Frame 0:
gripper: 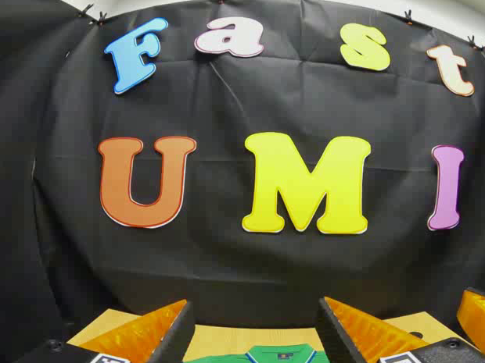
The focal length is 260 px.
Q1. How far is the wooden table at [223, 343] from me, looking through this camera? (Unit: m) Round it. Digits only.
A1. 0.54

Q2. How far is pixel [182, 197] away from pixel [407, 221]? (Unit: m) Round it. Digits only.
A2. 0.66

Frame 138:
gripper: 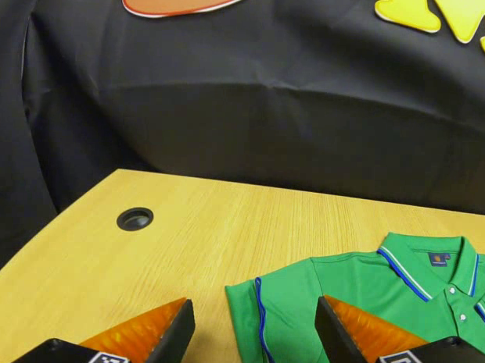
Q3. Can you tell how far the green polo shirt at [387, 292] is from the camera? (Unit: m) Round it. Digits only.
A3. 0.21

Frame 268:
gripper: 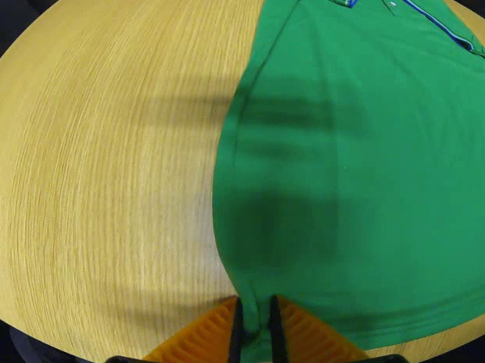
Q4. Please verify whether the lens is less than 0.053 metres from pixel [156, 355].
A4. no

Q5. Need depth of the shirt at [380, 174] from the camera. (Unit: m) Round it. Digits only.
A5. 0.15

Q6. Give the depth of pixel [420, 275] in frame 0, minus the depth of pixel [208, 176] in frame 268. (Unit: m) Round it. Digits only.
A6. 0.43

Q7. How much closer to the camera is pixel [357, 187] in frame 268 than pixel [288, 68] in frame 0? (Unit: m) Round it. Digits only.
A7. 0.57

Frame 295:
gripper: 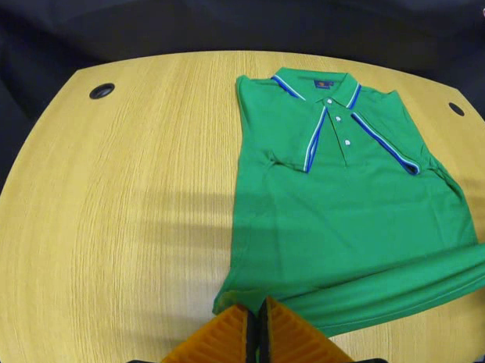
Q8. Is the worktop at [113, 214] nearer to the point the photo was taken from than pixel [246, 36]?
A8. yes

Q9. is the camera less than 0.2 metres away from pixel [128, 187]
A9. no

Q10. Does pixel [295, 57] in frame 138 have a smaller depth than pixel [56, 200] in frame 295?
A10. no

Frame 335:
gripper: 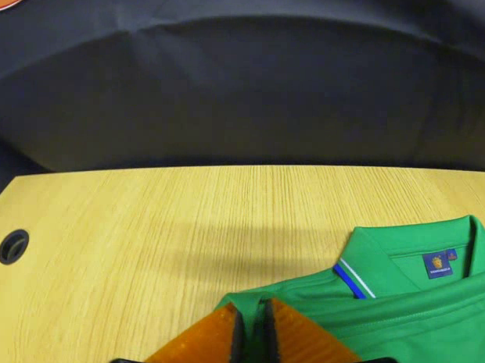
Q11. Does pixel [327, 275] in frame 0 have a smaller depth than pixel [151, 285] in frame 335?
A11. no

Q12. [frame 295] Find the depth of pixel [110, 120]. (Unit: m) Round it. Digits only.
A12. 0.34

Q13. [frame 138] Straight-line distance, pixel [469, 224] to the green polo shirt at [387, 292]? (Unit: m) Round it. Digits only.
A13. 0.28

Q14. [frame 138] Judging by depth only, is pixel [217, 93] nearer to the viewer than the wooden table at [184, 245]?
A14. no

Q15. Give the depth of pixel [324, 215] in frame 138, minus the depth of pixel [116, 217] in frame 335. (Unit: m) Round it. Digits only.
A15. 0.12

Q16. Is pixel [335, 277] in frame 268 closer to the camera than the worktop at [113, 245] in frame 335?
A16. yes

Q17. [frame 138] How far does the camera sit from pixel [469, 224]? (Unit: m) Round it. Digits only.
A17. 0.31

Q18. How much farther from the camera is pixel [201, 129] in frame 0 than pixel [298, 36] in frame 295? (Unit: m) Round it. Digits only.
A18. 0.26

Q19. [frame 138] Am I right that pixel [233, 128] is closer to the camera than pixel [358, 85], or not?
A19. no

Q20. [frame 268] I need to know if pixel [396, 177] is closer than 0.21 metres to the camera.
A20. yes

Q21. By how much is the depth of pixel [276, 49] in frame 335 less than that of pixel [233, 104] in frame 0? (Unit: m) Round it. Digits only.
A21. 0.51

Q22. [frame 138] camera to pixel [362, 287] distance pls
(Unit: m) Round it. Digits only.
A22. 0.22

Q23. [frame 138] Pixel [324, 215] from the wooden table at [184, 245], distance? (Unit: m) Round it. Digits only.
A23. 0.20

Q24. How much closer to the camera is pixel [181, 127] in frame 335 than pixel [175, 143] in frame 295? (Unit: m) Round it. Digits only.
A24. 0.05

